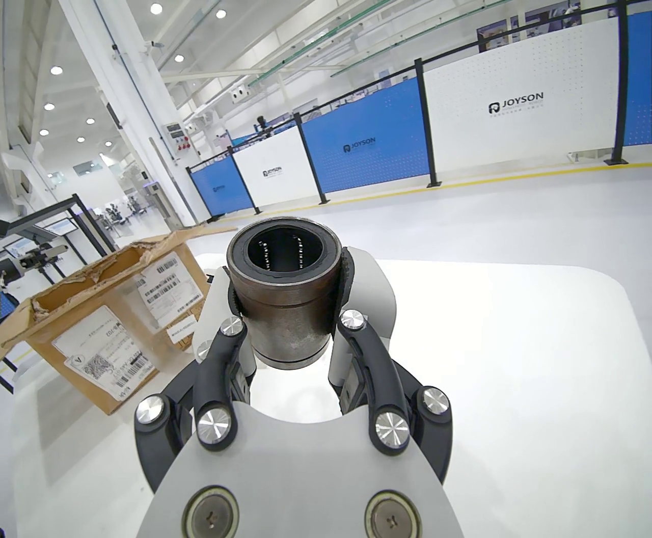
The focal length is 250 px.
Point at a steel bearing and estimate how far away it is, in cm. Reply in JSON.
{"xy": [283, 304], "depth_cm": 9.6}
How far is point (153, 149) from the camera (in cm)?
432.2
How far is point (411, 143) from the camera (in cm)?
260.2
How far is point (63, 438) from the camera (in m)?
0.32
